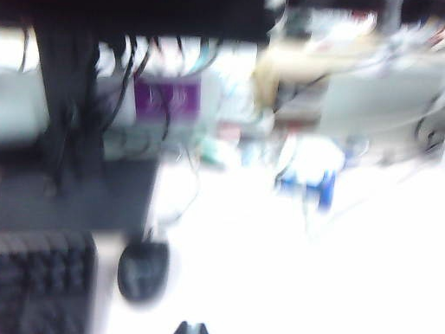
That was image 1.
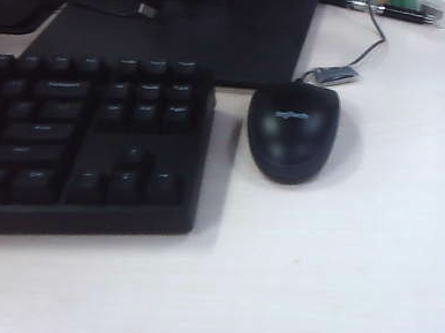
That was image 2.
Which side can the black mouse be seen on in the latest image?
right
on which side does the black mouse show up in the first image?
left
